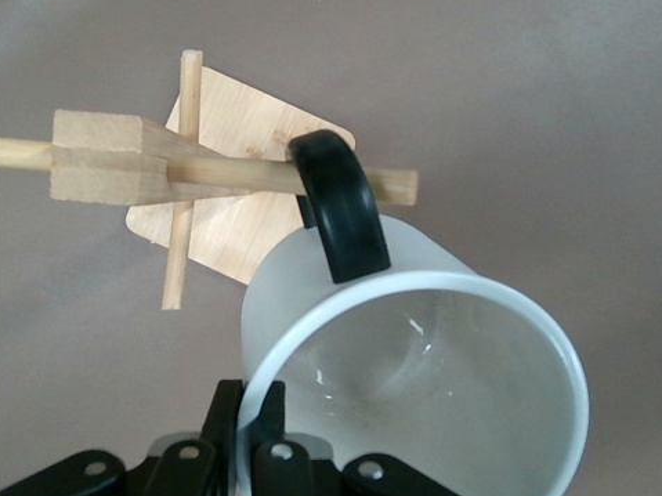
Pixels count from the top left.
Which is farther away in this picture, the cup at <429, 388> or the black handle at <339, 210>?
=> The cup
How far away from the viewer does the rack peg at <390, 183> sit?
=> ~22.3cm
Longest side of the black handle at <339, 210> — how long?
=> ~4.3cm
Determine the physical width of the black handle at <339, 210>.
=> ~1.6cm
